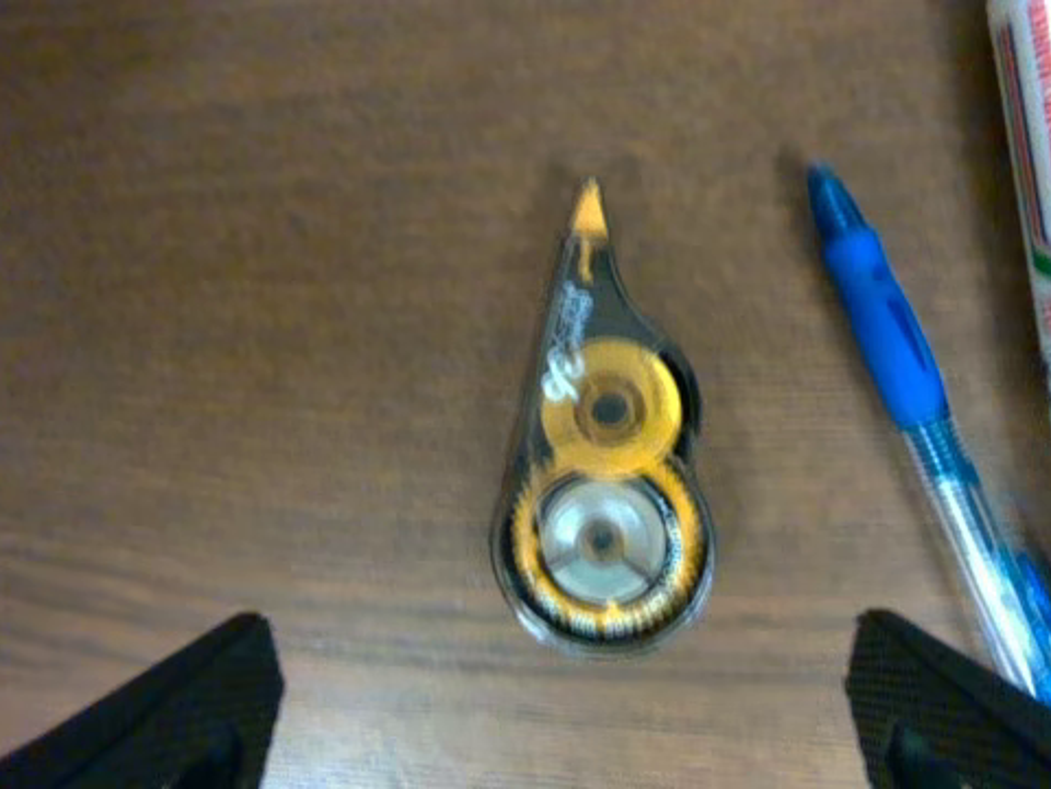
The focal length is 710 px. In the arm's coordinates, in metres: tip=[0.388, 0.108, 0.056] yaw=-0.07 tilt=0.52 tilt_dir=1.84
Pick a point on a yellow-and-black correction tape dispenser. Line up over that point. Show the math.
Yellow-and-black correction tape dispenser: pixel (603, 524)
Where the gripper would land: (616, 566)
Gap right in the image ≈ -0.003 m
Gap up in the image ≈ 0.009 m
Image right, in the arm's axes = (cos(yaw), sin(yaw)) = (cos(-0.07), sin(-0.07)) = (0.998, -0.070)
Image up, in the arm's axes = (-sin(yaw), cos(yaw)) = (0.070, 0.998)
Move = gap right × image right + gap up × image up = -0.003 × (0.998, -0.070) + 0.009 × (0.070, 0.998) = (-0.002, 0.009) m
Goal = tip + move = (0.388, 0.108) + (-0.002, 0.009) = (0.386, 0.117) m
Length of the move = √((-0.002)² + 0.009²) = 0.009 m
Lined up before the move (within 0.02 m)? 0.009 < 0.02, so yes
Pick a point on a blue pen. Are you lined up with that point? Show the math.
Blue pen: pixel (1041, 660)
Where the gripper would land: (616, 566)
Gap right in the image ≈ 0.084 m
Gap up in the image ≈ -0.016 m
Image right, in the arm's axes = (cos(yaw), sin(yaw)) = (cos(-0.07), sin(-0.07)) = (0.998, -0.070)
Image up, in the arm's axes = (-sin(yaw), cos(yaw)) = (0.070, 0.998)
Move = gap right × image right + gap up × image up = 0.084 × (0.998, -0.070) + (-0.016) × (0.070, 0.998) = (0.083, -0.022) m
Goal = tip + move = (0.388, 0.108) + (0.083, -0.022) = (0.471, 0.086) m
Length of the move = √(0.083² + (-0.022)²) = 0.086 m
Lined up (within 0.02 m)? 0.086 ≥ 0.02, so no
